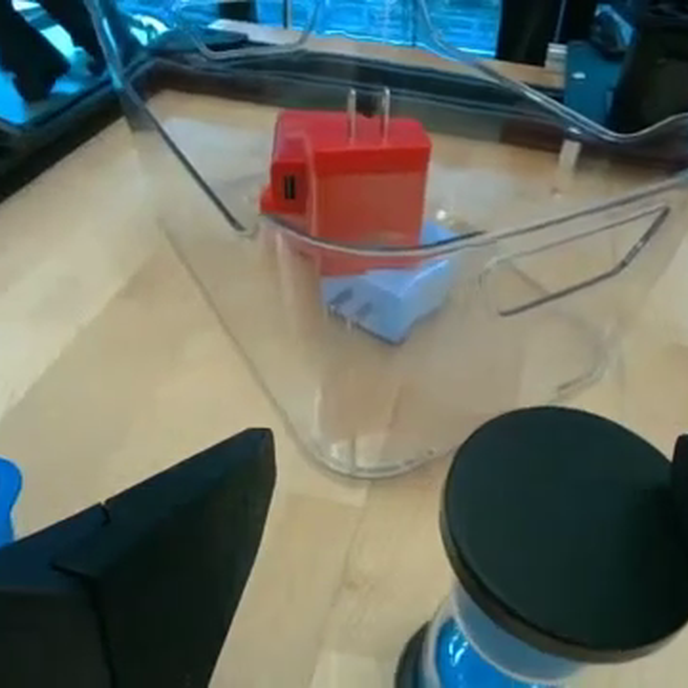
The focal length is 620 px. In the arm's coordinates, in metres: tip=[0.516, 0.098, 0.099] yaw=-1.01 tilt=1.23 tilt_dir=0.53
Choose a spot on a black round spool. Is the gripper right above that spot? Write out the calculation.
Black round spool: at (562, 537)
Where the gripper would land: (469, 458)
Gap right in the picture ≈ 0.014 m
Gap up in the picture ≈ -0.016 m
Picture right, in the arm's axes = (cos(yaw), sin(yaw)) = (cos(-1.01), sin(-1.01)) = (0.532, -0.847)
Picture up, in the arm's axes = (-sin(yaw), cos(yaw)) = (0.847, 0.532)
Move = gap right × picture right + gap up × picture up = 0.014 × (0.532, -0.847) + (-0.016) × (0.847, 0.532) = (-0.006, -0.020) m
New position = tip + move = (0.516, 0.098) + (-0.006, -0.020) = (0.510, 0.078) m
Length of the move = √((-0.006)² + (-0.020)²) = 0.021 m
Lined up (within 0.02 m)? 0.021 ≥ 0.02, so no
